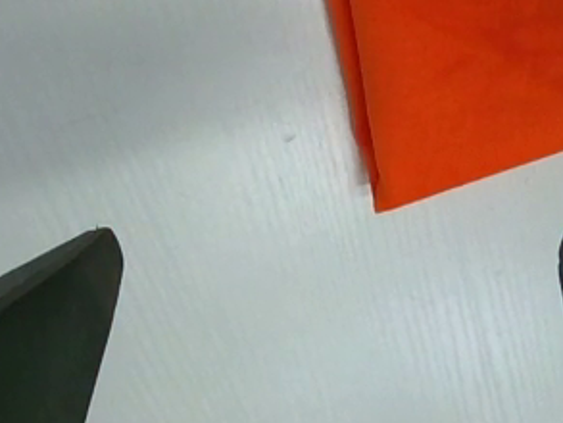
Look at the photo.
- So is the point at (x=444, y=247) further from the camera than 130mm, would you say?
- Yep.
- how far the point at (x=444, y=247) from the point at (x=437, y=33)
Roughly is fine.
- About 99mm.
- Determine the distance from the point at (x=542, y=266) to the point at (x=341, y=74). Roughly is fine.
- About 136mm.
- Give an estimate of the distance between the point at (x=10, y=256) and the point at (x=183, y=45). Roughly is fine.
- About 103mm.
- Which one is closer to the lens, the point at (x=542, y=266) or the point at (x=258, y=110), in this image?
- The point at (x=258, y=110).
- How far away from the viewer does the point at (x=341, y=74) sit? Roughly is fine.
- About 280mm.
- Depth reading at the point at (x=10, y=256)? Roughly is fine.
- About 290mm.
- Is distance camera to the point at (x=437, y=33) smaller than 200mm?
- Nope.
